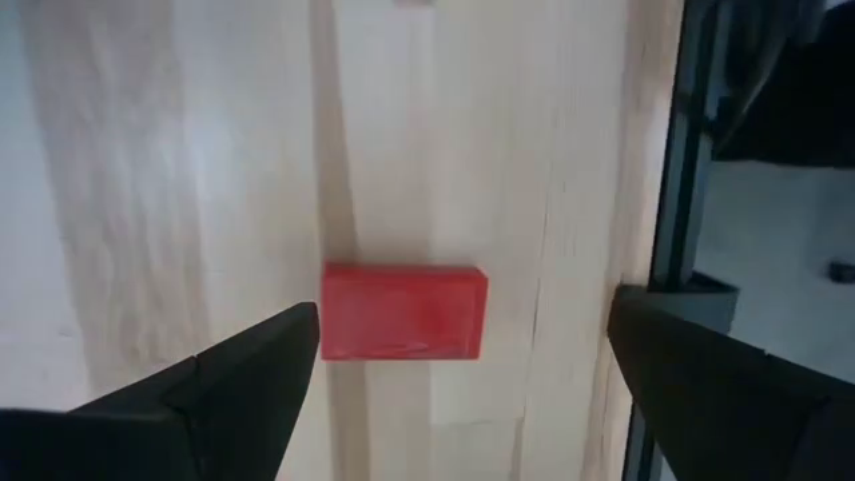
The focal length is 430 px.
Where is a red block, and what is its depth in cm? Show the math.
Position in the image: (404, 314)
Edge pixels: (404, 265), (404, 360)
Size in pixels = 360 - 265 = 95 px
Physical size ≈ 3.8 cm
Distance = focal length × physical size / size in pixels = 430 × 3.8 / 95 = 17.2 cm
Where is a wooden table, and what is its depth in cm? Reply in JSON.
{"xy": [162, 201], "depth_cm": 15.5}
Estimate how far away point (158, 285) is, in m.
0.162
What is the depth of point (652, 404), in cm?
8.9
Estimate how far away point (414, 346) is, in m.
0.173
